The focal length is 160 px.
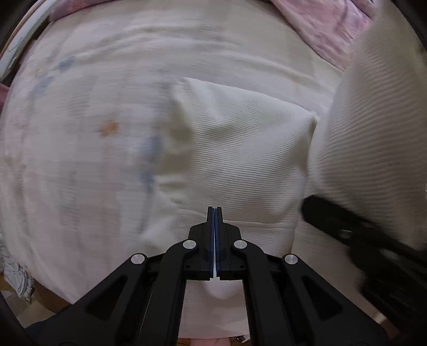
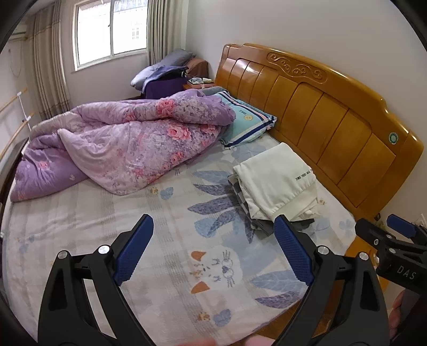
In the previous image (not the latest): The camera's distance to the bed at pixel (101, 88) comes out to 22 cm.
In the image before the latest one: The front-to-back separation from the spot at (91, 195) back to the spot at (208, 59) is 3 cm.
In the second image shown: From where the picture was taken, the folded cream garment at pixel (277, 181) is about 60 cm away.
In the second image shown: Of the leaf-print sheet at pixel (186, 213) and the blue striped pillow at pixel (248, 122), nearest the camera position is the leaf-print sheet.
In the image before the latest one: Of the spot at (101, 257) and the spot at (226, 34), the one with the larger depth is the spot at (226, 34).
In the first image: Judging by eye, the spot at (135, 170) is 22 cm from the camera.
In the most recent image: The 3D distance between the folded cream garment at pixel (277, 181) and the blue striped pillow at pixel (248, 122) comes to 48 cm.
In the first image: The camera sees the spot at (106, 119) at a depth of 22 cm.
